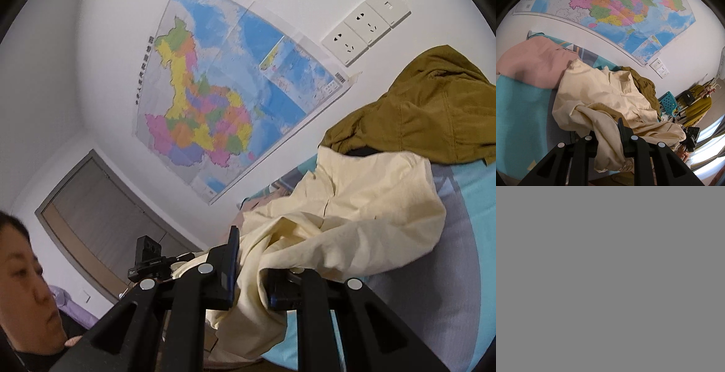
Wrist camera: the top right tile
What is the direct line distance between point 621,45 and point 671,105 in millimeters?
It comes to 858 millimetres.

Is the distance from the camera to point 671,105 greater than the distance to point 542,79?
yes

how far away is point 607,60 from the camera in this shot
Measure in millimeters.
Somewhere near 495 millimetres.

